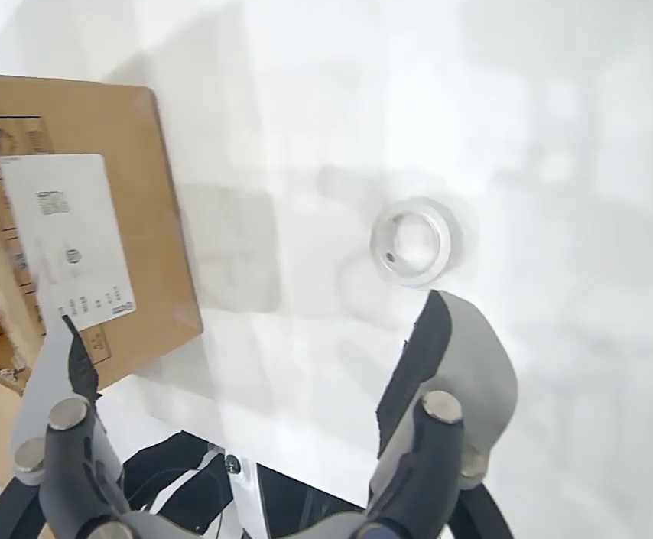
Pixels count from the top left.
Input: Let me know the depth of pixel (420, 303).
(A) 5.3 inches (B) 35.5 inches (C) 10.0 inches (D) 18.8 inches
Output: (C)
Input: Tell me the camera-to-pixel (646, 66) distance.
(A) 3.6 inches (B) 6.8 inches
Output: (B)
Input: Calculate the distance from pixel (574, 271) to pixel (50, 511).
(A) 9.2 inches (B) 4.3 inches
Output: (A)
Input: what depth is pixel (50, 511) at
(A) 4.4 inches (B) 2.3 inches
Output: (B)
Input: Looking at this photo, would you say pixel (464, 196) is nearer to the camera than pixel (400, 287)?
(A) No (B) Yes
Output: (B)
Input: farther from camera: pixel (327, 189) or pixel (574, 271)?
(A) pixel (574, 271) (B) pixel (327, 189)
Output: (B)
